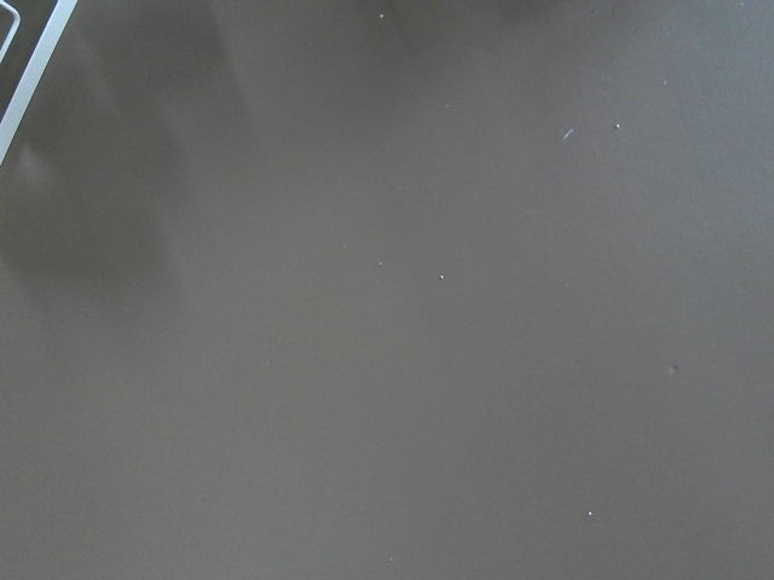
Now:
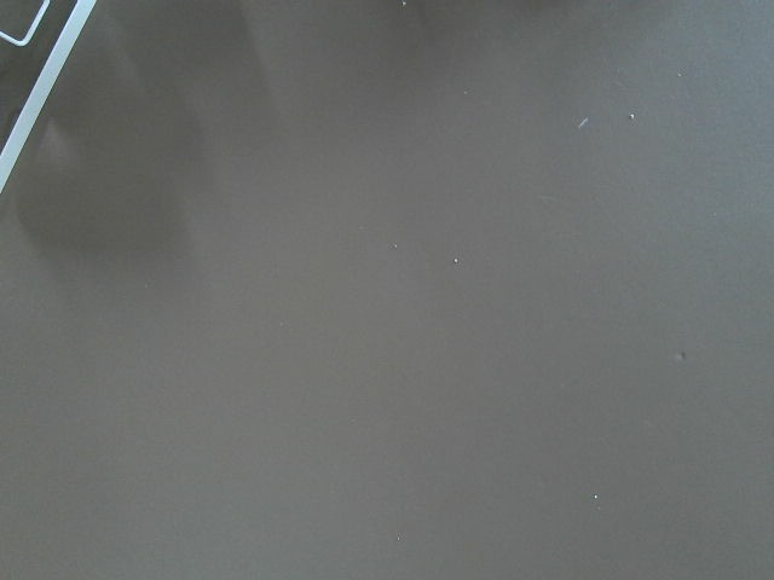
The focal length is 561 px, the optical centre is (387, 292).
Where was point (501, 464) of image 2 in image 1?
[492, 483]
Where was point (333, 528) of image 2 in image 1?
[323, 552]
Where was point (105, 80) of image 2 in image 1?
[80, 100]
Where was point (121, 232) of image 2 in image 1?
[100, 256]
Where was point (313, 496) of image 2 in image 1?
[302, 520]
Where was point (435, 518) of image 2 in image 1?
[427, 540]
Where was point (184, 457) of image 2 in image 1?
[170, 483]
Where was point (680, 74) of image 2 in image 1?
[665, 81]
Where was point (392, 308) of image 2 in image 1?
[378, 327]
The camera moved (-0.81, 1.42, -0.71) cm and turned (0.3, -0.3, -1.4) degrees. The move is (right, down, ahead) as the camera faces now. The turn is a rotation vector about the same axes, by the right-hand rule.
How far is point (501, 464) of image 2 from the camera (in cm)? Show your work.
Same point in image 1: (492, 483)
Lens distortion: small
With the camera's turn undone = (492, 483) rotated by (-0.3, 0.3, 1.4) degrees = (490, 489)
Parallax in y = 489 − 464 = 25 px
Pixels from centre = 489 − 292 = 197 px
Depth = (focal length × move down − pixels from centre × move ahead) ÷ parallax = (561 × 1.42 − 197 × (-0.71)) ÷ 25 = (796.62 − (-139.87)) ÷ 25 = 936.49 ÷ 25 = 37.5 cm
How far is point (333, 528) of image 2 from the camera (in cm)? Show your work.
Same point in image 1: (323, 552)
Lens distortion: small
With the camera's turn undone = (323, 552) rotated by (-0.3, 0.3, 1.4) degrees = (319, 554)
Parallax in y = 554 − 528 = 26 px
Pixels from centre = 554 − 292 = 262 px
Depth = (focal length × move down − pixels from centre × move ahead) ÷ parallax = (561 × 1.42 − 262 × (-0.71)) ÷ 26 = (796.62 − (-186.02)) ÷ 26 = 982.64 ÷ 26 = 37.8 cm
